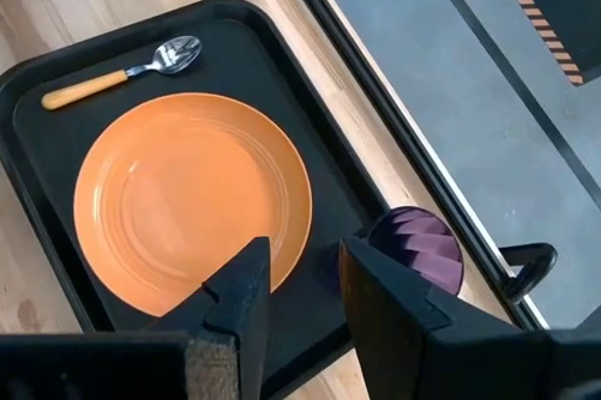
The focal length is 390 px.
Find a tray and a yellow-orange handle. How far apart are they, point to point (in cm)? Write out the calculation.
Tray: at (247, 70), depth ≈ 50.9 cm
Yellow-orange handle: at (58, 98), depth ≈ 44.0 cm
Offset in the image plane ≈ 21.8 cm
Depth offset = 50.9 − 44.0 = 6.9 cm
Distance = √(offset in the image plane² + depth offset²) = √(21.8² + 6.9²) = 22.9 cm
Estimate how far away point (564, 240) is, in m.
1.569
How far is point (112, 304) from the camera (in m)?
0.402
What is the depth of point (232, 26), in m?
0.521
